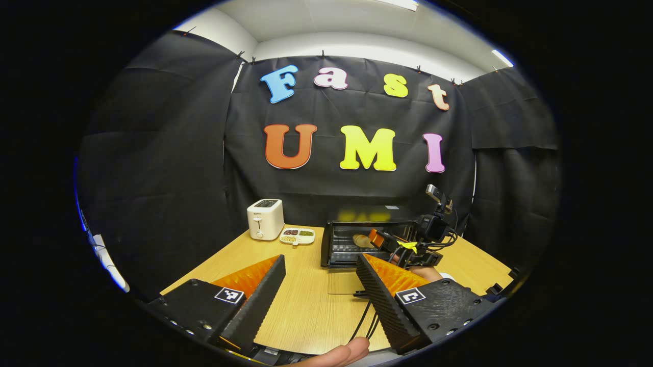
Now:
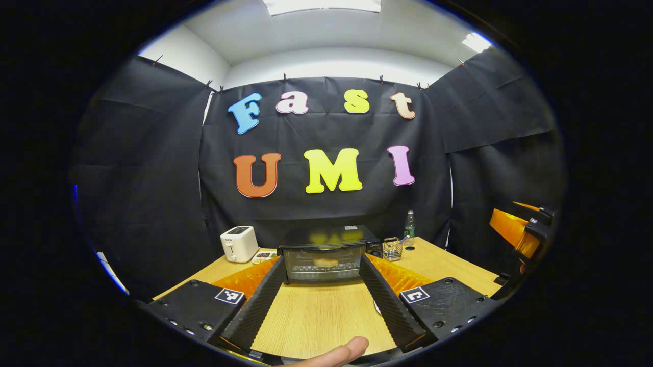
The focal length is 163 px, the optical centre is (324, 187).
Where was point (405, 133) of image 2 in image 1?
[439, 123]
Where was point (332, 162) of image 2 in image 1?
[369, 140]
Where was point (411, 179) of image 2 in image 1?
[442, 168]
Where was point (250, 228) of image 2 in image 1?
[278, 202]
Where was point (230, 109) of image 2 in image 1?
[263, 78]
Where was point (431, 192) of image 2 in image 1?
[457, 184]
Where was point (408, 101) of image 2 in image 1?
[443, 93]
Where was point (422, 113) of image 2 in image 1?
[455, 108]
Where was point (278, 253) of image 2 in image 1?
[325, 228]
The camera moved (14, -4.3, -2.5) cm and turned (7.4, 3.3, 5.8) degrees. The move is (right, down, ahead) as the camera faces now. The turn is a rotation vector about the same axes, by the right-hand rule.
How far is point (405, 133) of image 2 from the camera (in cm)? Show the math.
Match in image 1: (439, 123)
Lens distortion: too large to triangulate
Depth by eye ≈ 97.5 cm
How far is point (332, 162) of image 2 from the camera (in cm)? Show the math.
Match in image 1: (369, 140)
Lens distortion: too large to triangulate
Depth by eye ≈ 98.7 cm
